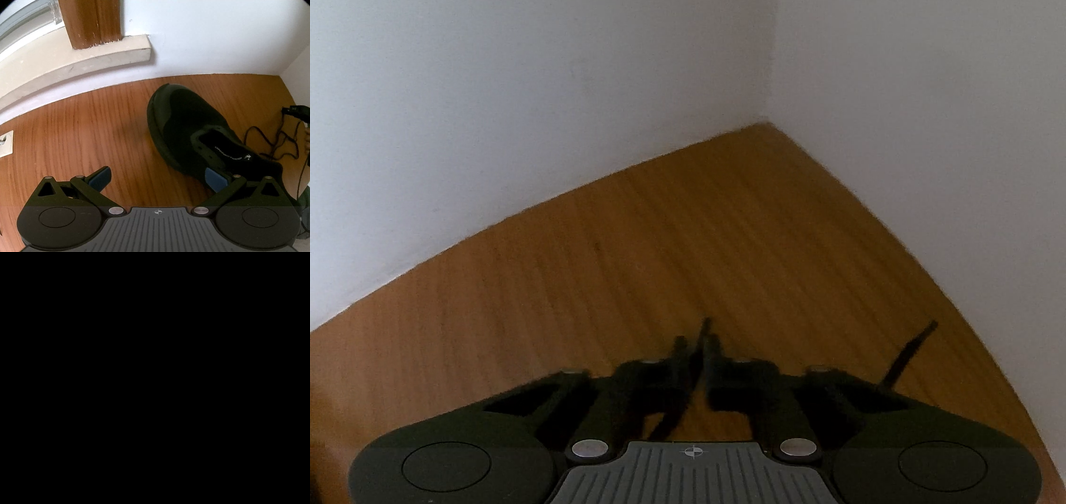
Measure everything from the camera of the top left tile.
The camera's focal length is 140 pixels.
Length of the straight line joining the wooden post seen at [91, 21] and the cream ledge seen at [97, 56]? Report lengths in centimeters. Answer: 4.9 cm
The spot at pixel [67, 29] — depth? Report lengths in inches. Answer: 4.7 in
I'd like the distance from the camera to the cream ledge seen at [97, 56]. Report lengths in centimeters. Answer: 15.3 cm
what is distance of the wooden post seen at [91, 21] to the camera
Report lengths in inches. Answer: 4.8 in
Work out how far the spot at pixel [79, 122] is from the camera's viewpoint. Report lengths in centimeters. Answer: 23.5 cm
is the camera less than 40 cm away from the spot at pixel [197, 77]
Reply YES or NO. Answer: YES
